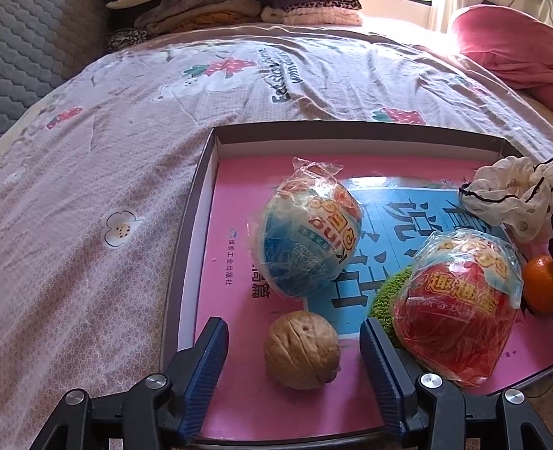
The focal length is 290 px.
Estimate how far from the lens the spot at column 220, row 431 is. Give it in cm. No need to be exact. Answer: Looks like 10 centimetres.
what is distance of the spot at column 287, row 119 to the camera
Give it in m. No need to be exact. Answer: Estimated at 0.29 metres.
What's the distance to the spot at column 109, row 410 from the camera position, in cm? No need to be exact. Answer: Around 6 centimetres.
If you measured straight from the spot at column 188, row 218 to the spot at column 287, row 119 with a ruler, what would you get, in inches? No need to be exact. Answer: Close to 7 inches.
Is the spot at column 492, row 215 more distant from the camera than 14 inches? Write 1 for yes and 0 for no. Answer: 0
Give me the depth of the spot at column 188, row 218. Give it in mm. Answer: I'd say 161 millimetres.
